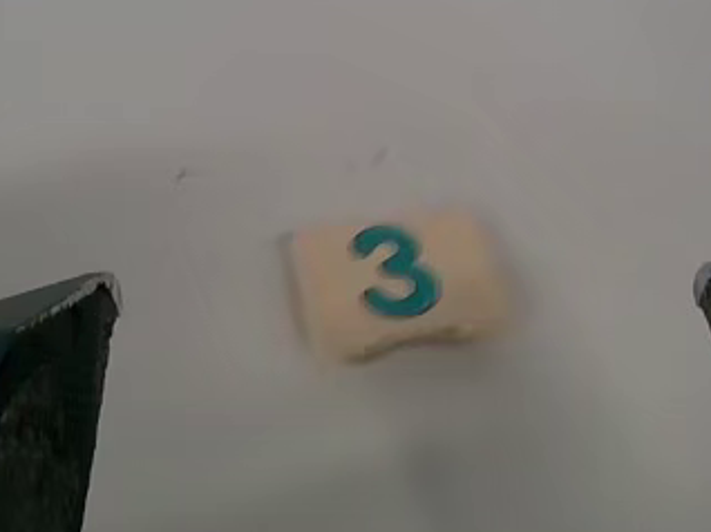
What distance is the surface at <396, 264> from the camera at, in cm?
15.7
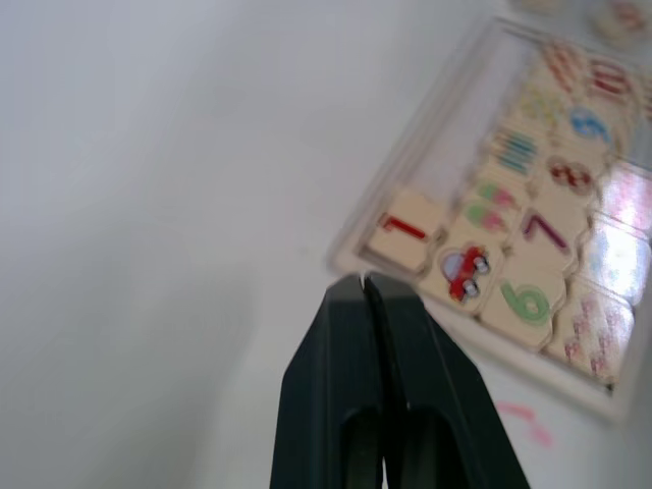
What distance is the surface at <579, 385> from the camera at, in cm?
15.0
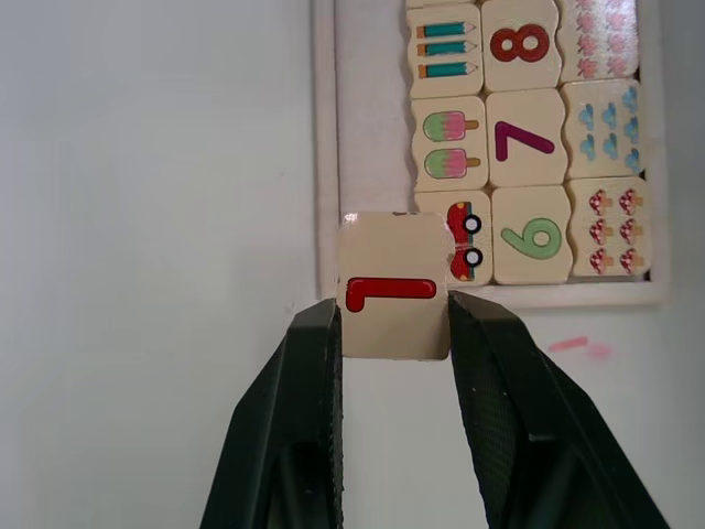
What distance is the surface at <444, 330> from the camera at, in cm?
9.9
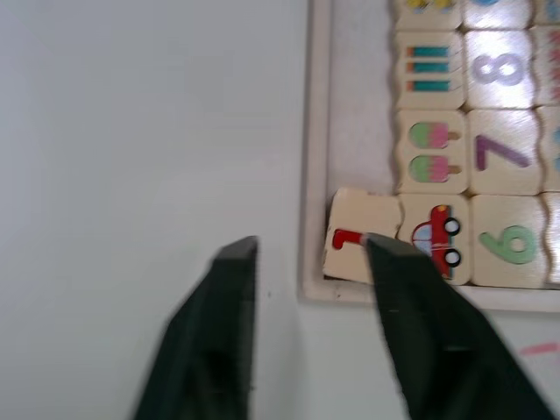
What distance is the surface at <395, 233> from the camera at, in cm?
13.4
